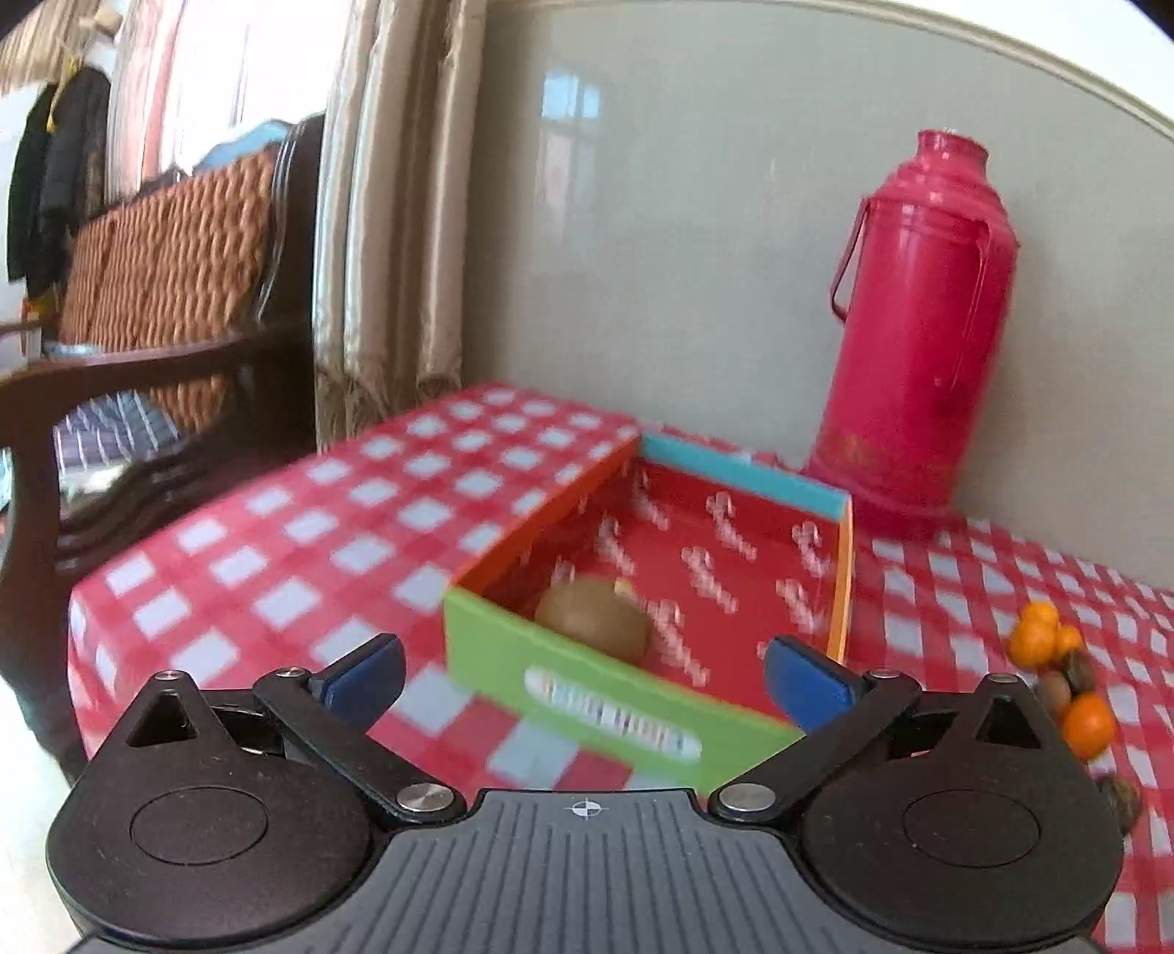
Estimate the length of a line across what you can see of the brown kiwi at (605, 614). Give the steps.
Actual size ≈ 5.3 cm
Opposite edges: (547, 589), (650, 635)
Size in the image = √((650 − 547)² + (635 − 589)²) = 113 px
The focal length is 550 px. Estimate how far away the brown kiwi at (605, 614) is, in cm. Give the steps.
Depth = focal length × actual size ÷ size in the image = 550 × 5.3 ÷ 113 = 25.8 cm
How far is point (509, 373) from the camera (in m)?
0.701
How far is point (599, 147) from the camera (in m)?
0.534
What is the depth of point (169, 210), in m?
0.752
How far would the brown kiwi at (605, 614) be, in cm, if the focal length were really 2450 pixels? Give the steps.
Depth = focal length × actual size ÷ size in the image = 2450 × 5.3 ÷ 113 = 114.9 cm
